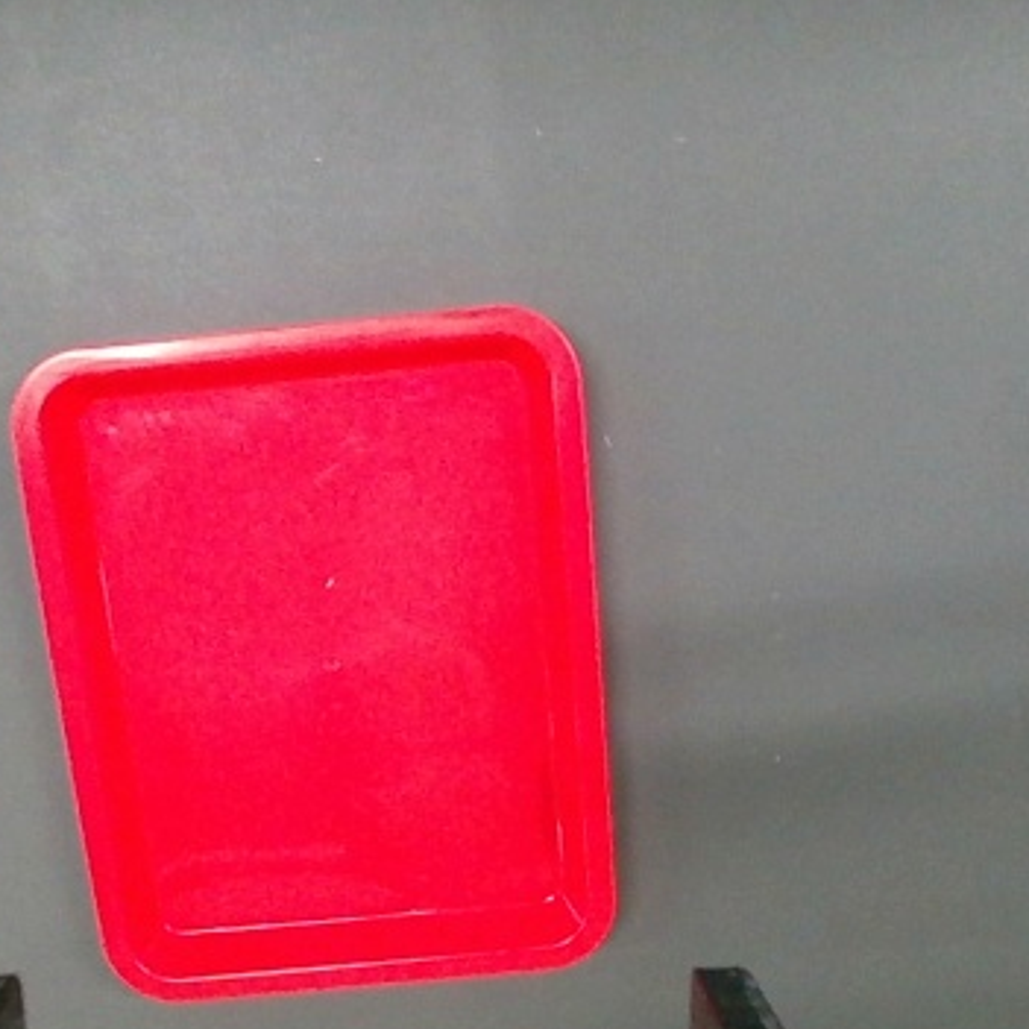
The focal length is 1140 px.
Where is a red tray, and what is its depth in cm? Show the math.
Pixel: (312, 537)
Endpoints: (289, 330), (354, 984)
Size in pixels = sqrt((354 - 289)^2 + (984 - 330)^2) = 657 px
Physical size ≈ 33.4 cm
Depth = focal length * physical size / size in pixels = 1140 * 33.4 / 657 = 58.0 cm
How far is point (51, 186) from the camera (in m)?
0.528
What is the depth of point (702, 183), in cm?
52.9
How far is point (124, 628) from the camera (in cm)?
57.2
